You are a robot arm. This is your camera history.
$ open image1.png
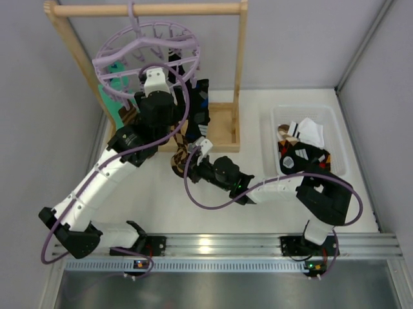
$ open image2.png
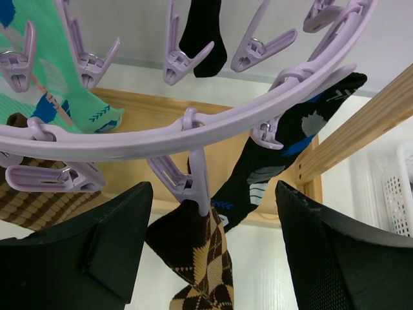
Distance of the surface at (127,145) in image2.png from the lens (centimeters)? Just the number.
10.5

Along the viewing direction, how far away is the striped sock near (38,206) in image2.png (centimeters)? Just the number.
21.9

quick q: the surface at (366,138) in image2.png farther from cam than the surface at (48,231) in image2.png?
Yes.

